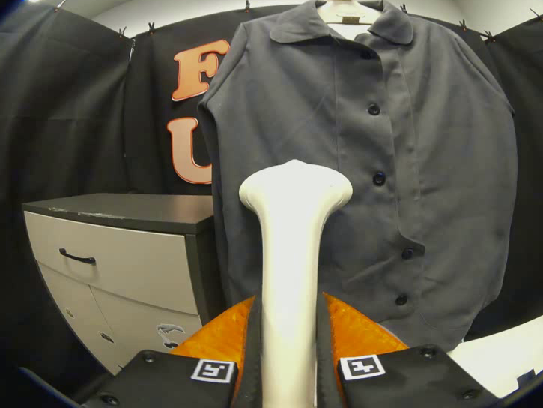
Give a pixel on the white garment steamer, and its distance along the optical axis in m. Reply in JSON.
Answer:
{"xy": [290, 269], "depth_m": 0.137}

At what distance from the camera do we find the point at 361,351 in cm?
7.7

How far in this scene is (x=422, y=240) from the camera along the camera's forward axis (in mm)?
267

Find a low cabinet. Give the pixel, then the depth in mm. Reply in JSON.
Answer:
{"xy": [124, 254], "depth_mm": 329}

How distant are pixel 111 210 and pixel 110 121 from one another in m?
0.89

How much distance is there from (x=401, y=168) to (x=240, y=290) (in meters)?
0.28

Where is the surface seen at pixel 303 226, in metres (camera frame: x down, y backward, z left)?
(0.016, -0.157, -0.021)

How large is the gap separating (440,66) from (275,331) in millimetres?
418

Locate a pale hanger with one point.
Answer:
(344, 7)

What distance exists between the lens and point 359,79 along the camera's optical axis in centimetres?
27.0

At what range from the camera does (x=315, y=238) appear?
15.6 cm

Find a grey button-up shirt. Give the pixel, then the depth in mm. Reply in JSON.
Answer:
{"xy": [371, 164], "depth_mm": 274}

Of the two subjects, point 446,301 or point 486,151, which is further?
point 446,301

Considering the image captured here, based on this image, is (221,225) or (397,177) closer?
(397,177)

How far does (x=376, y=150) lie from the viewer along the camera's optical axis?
26.8 centimetres

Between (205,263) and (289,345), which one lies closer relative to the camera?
(289,345)

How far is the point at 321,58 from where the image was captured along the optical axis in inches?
11.04

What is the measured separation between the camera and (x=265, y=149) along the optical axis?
0.30m

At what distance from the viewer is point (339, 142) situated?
28.4 cm

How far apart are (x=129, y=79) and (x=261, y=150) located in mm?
1200

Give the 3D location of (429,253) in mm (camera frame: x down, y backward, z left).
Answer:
(76, -268, -206)
